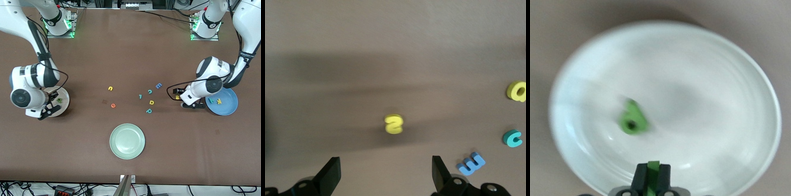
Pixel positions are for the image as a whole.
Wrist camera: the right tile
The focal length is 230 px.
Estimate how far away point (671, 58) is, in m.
0.191
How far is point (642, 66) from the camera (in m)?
0.195
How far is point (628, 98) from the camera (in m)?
0.210
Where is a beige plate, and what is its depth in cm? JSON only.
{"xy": [728, 146], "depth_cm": 22.8}
